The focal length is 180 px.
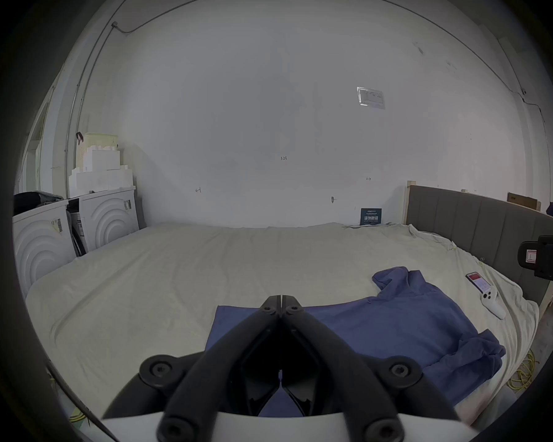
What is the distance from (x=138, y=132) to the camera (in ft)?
3.712

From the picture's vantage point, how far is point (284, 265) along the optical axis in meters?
0.627

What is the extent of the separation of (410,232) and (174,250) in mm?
1309

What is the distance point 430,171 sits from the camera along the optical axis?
1.039 m

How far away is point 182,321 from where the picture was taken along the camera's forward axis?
341mm

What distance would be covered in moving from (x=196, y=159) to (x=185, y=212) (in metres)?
0.421

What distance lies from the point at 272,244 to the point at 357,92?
48.20 inches

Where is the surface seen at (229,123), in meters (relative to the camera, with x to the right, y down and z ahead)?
(-0.337, -0.692, 1.093)

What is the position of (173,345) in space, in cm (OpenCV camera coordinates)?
(-22.2, 26.6, 26.9)

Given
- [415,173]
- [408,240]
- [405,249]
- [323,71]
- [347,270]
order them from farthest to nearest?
[415,173] → [323,71] → [408,240] → [405,249] → [347,270]

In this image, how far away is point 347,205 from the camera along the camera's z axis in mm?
1172

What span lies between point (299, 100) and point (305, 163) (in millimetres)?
467

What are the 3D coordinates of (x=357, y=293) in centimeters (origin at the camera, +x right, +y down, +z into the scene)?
(23.4, 20.9, 44.3)

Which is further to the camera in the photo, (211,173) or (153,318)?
(211,173)

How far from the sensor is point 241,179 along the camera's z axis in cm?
118.2

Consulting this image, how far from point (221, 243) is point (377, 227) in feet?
3.216

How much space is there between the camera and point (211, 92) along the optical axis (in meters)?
1.036

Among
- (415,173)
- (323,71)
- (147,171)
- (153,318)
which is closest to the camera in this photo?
(153,318)

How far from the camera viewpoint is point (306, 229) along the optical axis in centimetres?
107.2

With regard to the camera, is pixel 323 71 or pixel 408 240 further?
pixel 323 71

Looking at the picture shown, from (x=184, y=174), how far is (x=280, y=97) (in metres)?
0.913

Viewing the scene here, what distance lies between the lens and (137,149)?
1.171 meters

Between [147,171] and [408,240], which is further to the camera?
[147,171]
